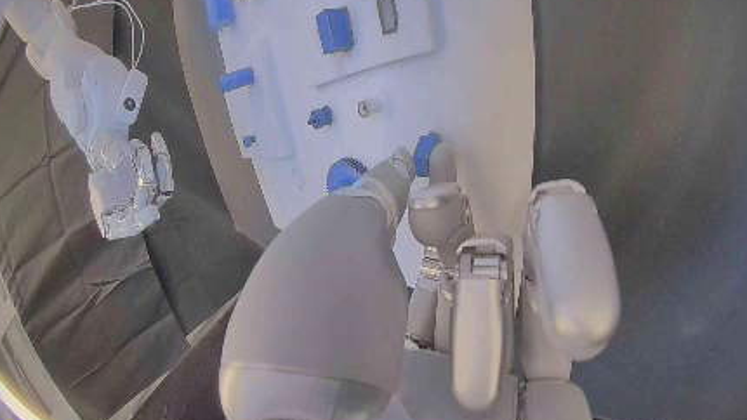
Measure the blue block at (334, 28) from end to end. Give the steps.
Physical size ≈ 2.2 cm
Edges: (331, 10), (338, 51)
Apparent size = √((338 − 331)² + (51 − 10)²) = 42 px
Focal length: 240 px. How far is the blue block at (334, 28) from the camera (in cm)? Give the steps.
Depth = focal length × physical size / apparent size = 240 × 2.2 / 42 = 12.6 cm
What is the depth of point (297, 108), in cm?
21.6
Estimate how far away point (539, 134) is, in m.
0.114
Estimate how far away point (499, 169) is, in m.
0.131
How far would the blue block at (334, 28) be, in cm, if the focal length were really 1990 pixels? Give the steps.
Depth = focal length × physical size / apparent size = 1990 × 2.2 / 42 = 104.2 cm
